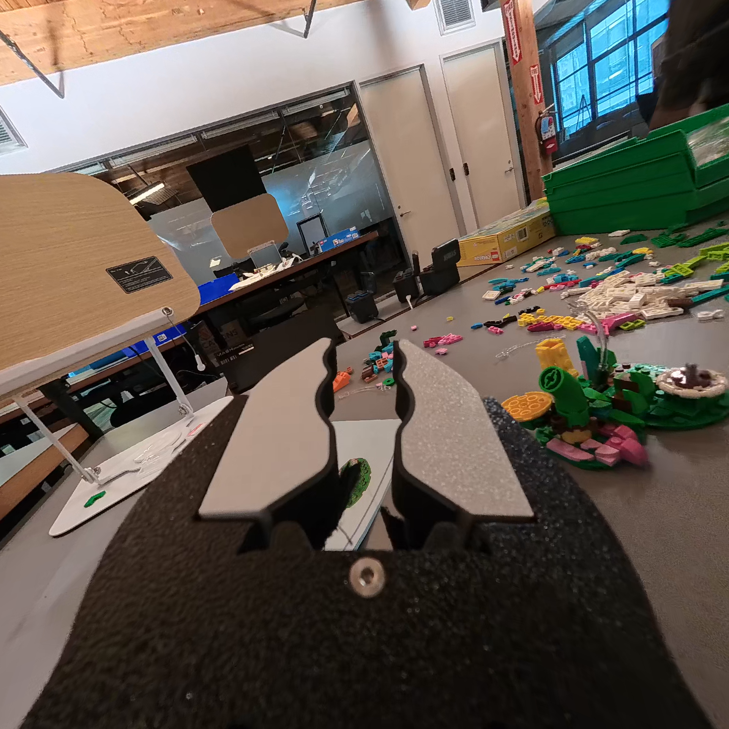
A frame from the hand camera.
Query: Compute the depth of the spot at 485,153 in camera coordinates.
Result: Close to 438.5 cm.
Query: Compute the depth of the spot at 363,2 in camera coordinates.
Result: Close to 337.1 cm.
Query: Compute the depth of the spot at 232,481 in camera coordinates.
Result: Close to 6.8 cm.
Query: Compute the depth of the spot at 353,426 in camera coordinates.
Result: Close to 30.5 cm.
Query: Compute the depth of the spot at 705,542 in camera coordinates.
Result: Close to 12.7 cm.
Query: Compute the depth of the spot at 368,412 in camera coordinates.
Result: Close to 31.9 cm.
